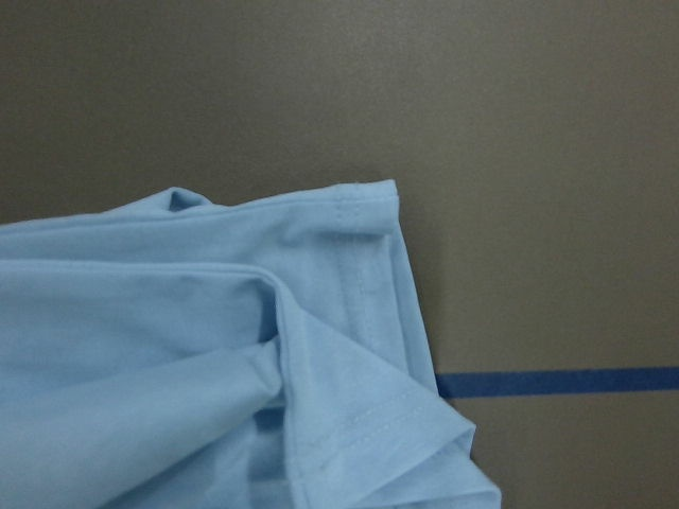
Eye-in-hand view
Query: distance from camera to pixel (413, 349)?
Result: 183 millimetres.
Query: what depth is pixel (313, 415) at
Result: 164 millimetres.
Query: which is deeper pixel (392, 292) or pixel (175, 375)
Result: Pixel (392, 292).
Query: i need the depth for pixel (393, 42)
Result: 178 millimetres.
